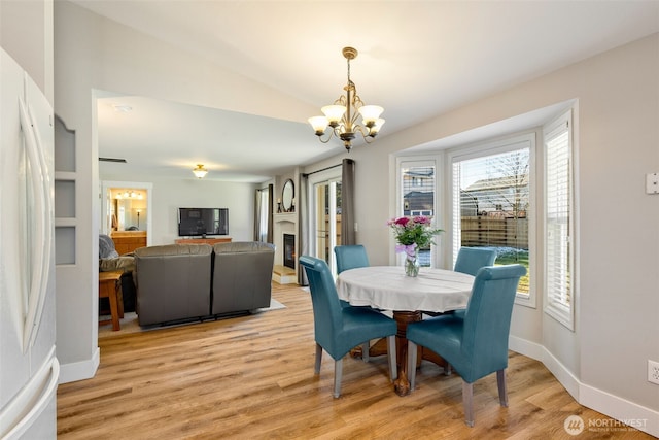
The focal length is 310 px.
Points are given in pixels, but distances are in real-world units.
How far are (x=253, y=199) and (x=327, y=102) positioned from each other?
5.97 metres

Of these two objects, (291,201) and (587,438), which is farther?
(291,201)

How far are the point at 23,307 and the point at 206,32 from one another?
245cm

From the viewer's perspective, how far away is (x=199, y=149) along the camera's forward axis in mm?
4844

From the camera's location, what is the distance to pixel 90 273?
2537mm

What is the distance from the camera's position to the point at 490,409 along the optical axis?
2.11 metres

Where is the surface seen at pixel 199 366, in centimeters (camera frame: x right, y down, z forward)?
(-114, 128, 274)

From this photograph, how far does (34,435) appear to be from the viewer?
1.02 m

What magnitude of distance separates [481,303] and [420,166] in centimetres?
243

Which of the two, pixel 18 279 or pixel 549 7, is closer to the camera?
pixel 18 279

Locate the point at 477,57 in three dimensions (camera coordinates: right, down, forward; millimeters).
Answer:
(1120, -1233, 2371)

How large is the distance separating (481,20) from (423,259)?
8.83 feet

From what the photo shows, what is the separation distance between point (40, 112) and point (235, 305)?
3253 mm

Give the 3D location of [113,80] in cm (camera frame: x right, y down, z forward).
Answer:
(-183, -118, 265)

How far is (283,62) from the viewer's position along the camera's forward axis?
2.85m

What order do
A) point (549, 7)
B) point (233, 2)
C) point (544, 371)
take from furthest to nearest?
point (544, 371) > point (233, 2) > point (549, 7)

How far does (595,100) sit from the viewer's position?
2.13 m

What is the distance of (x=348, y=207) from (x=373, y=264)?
0.91 metres

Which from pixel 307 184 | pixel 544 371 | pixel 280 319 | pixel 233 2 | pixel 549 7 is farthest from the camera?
pixel 307 184

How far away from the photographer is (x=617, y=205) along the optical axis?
2020 mm

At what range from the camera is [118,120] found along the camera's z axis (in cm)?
348

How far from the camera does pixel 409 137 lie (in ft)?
12.3

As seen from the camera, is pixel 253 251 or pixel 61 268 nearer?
pixel 61 268
